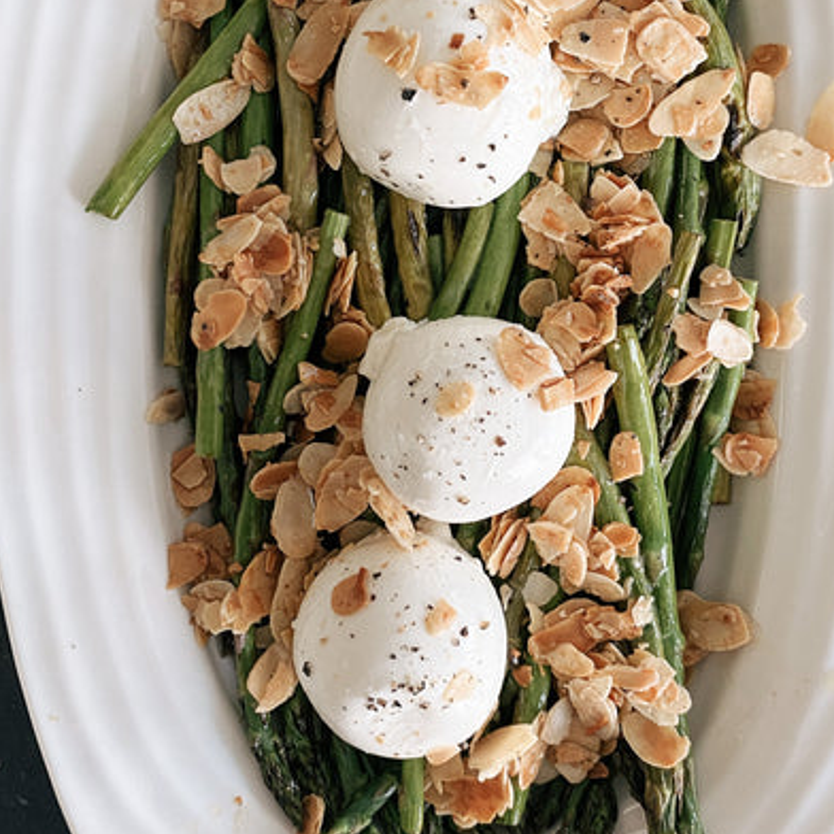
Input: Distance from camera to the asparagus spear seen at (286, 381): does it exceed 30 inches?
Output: no
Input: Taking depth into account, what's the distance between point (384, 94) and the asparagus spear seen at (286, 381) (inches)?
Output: ~3.5 inches
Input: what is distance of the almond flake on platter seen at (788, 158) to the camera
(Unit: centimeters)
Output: ~53.1 centimeters
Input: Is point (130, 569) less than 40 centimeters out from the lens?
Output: no
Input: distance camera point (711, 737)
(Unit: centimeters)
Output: ~54.6 centimeters
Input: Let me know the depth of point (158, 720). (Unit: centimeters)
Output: ~53.5 centimeters
